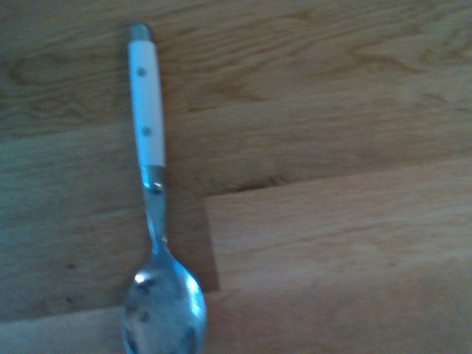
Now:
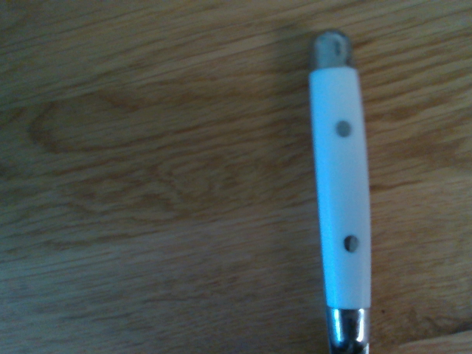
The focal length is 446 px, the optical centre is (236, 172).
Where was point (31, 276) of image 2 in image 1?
[3, 152]
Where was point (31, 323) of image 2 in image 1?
[1, 177]
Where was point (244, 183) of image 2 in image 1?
[123, 105]
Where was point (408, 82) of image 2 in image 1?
[216, 52]
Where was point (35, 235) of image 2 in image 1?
[7, 130]
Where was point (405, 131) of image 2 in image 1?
[213, 79]
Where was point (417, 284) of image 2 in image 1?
[213, 162]
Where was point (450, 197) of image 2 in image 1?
[234, 115]
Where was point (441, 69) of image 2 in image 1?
[234, 45]
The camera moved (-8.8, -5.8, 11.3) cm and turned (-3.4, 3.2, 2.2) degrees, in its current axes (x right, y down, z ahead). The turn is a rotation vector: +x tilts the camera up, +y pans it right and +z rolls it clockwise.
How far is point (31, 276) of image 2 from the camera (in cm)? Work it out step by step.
In image 1: (3, 152)
Lens distortion: small
Without the rotation = (3, 152) rotated by (3.4, -3.2, -2.2) degrees = (-32, 134)
Disparity in y = 134 − 276 = -142 px
Pixels from centre = 134 − 172 = -38 px
Depth = (focal length × move down − pixels from centre × move ahead) / disparity = (446 × (-5.8) − (-38) × 11.3) / (-142) = (-2586.8 − (-429.4)) / (-142) = -2157.4 / (-142) = 15.2 cm
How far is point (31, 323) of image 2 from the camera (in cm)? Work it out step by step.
In image 1: (1, 177)
Lens distortion: small
Without the rotation = (1, 177) rotated by (3.4, -3.2, -2.2) degrees = (-32, 160)
Disparity in y = 160 − 323 = -163 px
Pixels from centre = 160 − 172 = -12 px
Depth = (focal length × move down − pixels from centre × move ahead) / disparity = (446 × (-5.8) − (-12) × 11.3) / (-163) = (-2586.8 − (-135.6)) / (-163) = -2451.2 / (-163) = 15.0 cm
